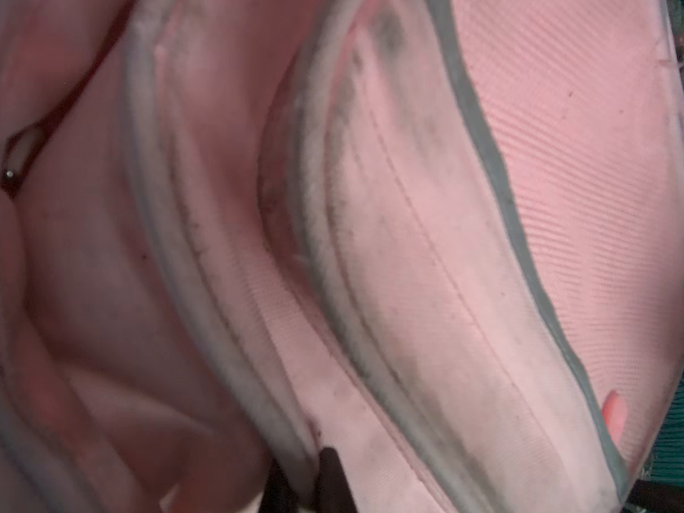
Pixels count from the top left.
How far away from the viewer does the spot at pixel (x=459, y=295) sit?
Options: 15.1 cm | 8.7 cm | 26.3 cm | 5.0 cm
8.7 cm
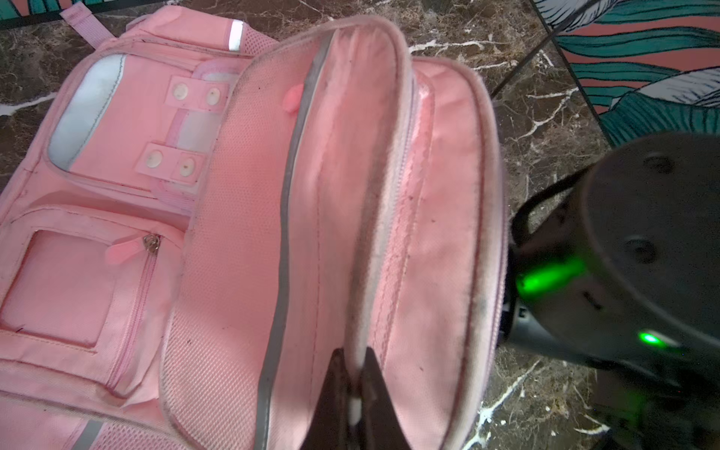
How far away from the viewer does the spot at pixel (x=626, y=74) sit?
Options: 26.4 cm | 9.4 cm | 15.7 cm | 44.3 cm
44.3 cm
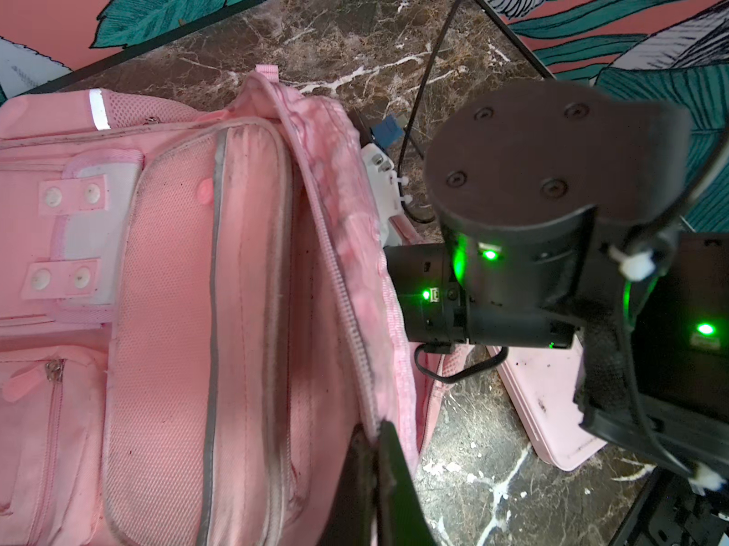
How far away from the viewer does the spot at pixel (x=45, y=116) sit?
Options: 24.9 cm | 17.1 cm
24.9 cm
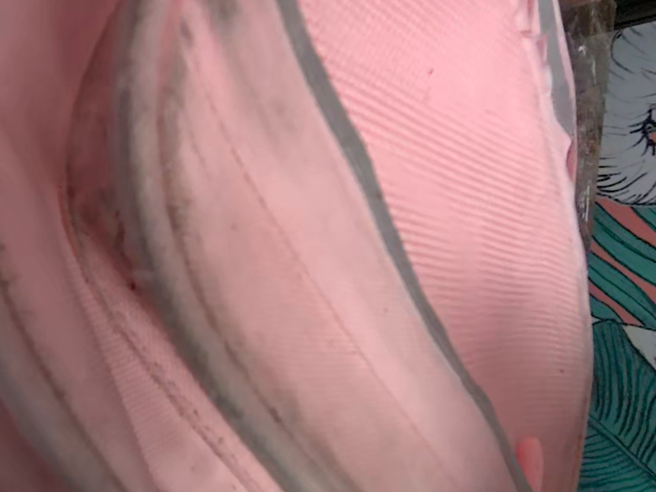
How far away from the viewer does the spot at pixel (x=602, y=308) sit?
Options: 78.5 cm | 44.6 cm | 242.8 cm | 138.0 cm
78.5 cm
